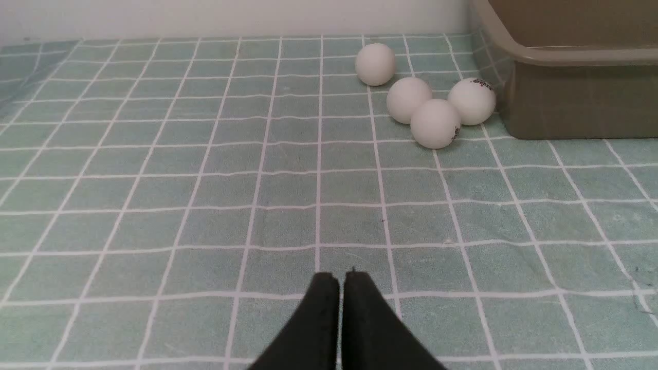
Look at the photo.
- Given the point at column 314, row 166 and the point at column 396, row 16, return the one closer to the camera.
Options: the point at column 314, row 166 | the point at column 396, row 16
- the point at column 314, row 166
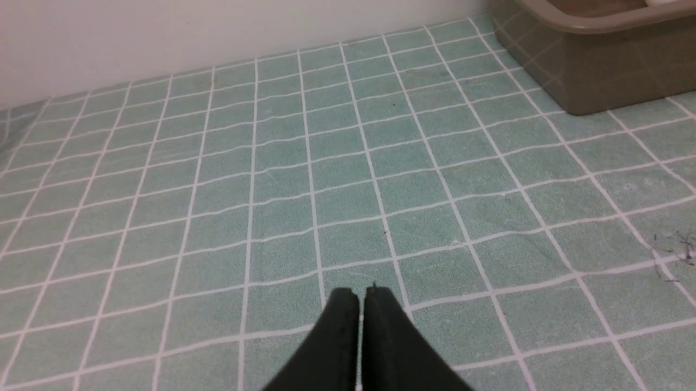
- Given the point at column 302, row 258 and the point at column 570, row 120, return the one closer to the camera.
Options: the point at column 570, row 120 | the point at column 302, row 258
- the point at column 302, row 258
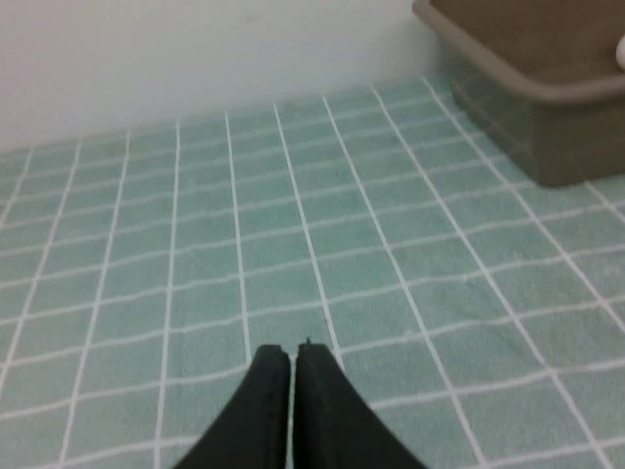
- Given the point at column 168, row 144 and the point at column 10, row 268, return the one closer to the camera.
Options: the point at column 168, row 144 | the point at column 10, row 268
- the point at column 10, row 268
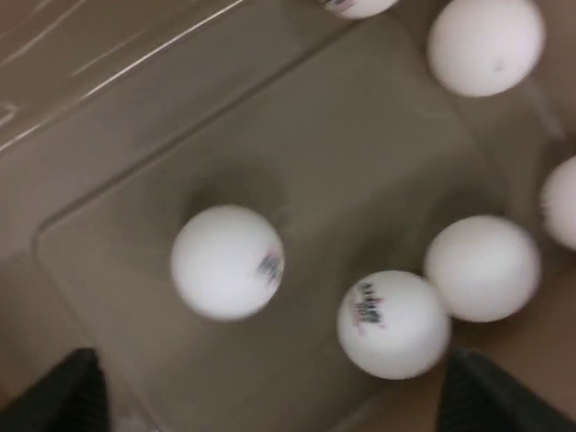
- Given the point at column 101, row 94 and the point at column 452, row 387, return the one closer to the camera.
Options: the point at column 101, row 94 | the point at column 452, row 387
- the point at column 452, row 387
